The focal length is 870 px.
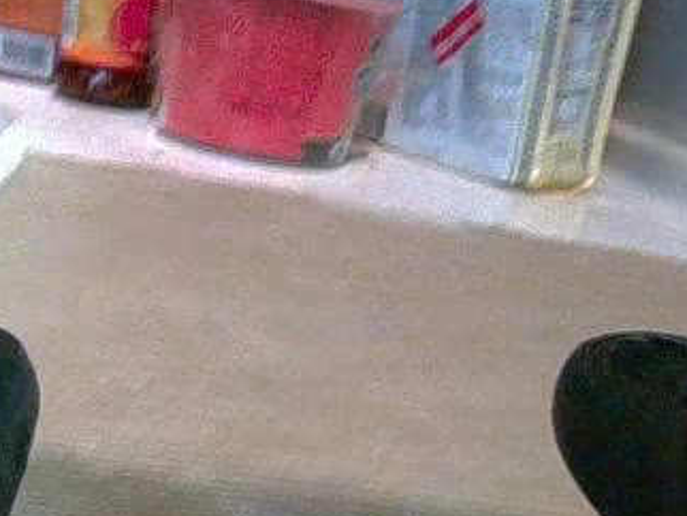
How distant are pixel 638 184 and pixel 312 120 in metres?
0.230

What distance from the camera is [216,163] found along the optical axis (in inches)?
16.00

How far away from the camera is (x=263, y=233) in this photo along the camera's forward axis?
30.1 centimetres

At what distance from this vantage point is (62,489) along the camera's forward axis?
14.9cm

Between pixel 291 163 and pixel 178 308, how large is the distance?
0.219 meters

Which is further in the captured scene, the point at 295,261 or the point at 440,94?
the point at 440,94

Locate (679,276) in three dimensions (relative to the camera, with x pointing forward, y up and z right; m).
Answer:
(0.365, -0.008, 0.133)

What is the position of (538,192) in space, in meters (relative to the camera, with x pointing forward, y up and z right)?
(0.499, 0.035, 0.106)

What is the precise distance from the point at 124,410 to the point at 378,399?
0.059 metres

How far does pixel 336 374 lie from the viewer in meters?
0.202

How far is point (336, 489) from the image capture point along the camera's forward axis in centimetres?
15.8

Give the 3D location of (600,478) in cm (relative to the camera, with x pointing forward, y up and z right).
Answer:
(9.8, -2.4, 2.8)

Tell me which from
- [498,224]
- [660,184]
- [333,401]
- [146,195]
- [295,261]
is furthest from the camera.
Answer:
[660,184]

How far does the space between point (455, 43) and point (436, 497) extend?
374 mm

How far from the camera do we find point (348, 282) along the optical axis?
0.882 feet

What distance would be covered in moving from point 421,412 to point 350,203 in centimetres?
19.3

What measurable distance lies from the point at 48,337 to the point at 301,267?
4.05 inches

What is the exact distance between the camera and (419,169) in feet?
1.650

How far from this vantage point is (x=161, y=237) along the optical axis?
27.3cm

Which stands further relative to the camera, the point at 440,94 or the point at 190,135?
the point at 440,94

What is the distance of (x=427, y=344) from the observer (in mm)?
233

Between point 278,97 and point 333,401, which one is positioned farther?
point 278,97

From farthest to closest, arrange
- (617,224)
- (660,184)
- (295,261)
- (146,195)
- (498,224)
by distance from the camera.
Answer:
(660,184)
(617,224)
(498,224)
(146,195)
(295,261)
